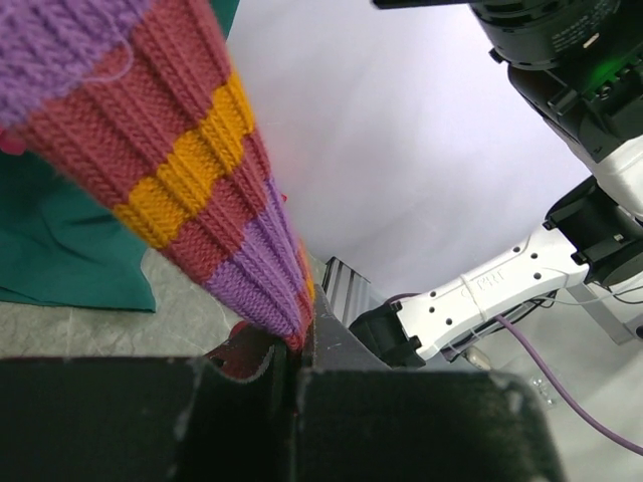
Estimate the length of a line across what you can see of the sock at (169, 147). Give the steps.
Physical span ≈ 3.0 cm
Endpoints: (119, 219), (230, 60)
Span in the image = sqrt((230 - 119)^2 + (219 - 60)^2) = 194 px
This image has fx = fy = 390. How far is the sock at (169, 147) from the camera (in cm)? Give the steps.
Distance = focal length * physical span / span in the image = 390 * 3.0 / 194 = 6.0 cm
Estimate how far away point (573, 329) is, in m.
0.85
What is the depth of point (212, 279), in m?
0.07
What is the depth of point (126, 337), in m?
0.39
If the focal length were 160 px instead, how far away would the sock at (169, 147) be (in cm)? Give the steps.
Distance = focal length * physical span / span in the image = 160 * 3.0 / 194 = 2.5 cm
